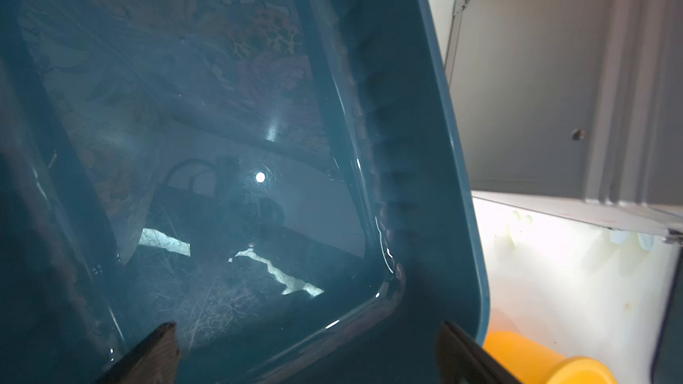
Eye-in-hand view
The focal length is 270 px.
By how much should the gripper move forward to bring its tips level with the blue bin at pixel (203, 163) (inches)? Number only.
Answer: 4
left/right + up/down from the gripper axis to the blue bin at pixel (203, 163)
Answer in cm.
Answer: 7 to the left, 2 up
